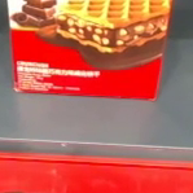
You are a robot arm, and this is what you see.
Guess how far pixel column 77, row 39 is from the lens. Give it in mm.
292 millimetres.
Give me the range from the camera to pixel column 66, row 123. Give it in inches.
11.1 inches.
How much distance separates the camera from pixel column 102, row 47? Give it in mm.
297 millimetres.
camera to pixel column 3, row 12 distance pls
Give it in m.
0.410 metres.
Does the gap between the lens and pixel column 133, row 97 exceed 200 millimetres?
Yep.
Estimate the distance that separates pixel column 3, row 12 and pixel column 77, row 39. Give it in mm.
148 millimetres.
